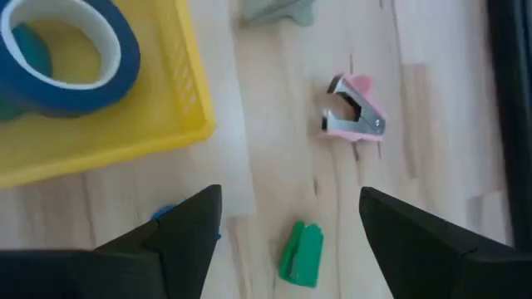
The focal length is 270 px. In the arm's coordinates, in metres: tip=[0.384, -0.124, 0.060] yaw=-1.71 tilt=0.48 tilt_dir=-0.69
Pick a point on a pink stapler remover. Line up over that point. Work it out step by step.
Pink stapler remover: pixel (354, 116)
Where the gripper would land: (254, 183)
Gap right in the picture ≈ 0.070 m
Gap up in the picture ≈ 0.046 m
Picture right, in the arm's axes = (cos(yaw), sin(yaw)) = (cos(-1.71), sin(-1.71)) = (-0.139, -0.990)
Picture up, in the arm's axes = (-sin(yaw), cos(yaw)) = (0.990, -0.139)
Move = gap right × picture right + gap up × picture up = 0.070 × (-0.139, -0.990) + 0.046 × (0.990, -0.139) = (0.036, -0.076) m
New position = tip + move = (0.384, -0.124) + (0.036, -0.076) = (0.420, -0.200) m
Distance to move = √(0.036² + (-0.076)²) = 0.084 m
Lined up before the move (within 0.02 m)? 0.084 ≥ 0.02, so no
